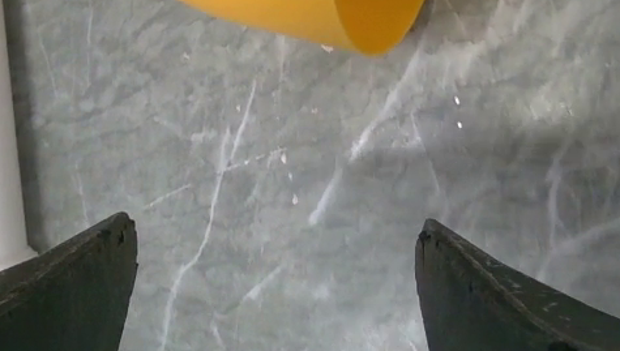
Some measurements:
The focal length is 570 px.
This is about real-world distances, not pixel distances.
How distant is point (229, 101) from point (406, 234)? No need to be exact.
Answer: roughly 9 centimetres
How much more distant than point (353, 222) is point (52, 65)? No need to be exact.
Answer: roughly 6 centimetres
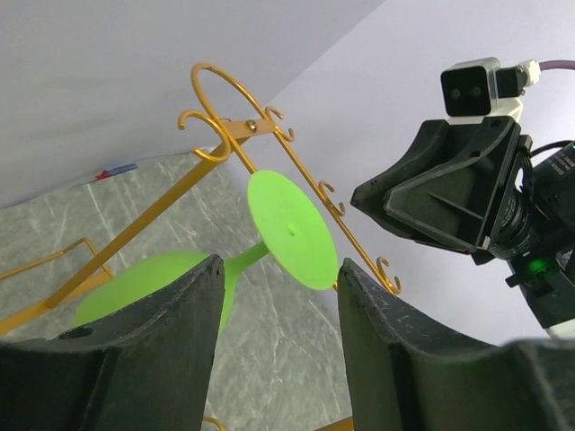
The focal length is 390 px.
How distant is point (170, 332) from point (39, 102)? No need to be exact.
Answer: roughly 35 centimetres
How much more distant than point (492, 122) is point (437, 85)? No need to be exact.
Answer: roughly 43 centimetres
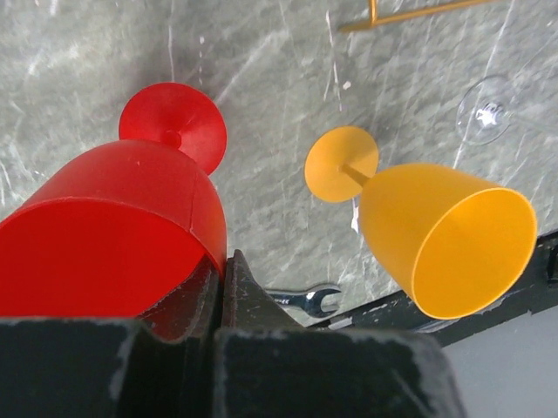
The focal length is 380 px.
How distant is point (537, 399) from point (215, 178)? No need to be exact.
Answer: roughly 71 centimetres
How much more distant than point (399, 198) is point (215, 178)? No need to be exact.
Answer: roughly 10 centimetres
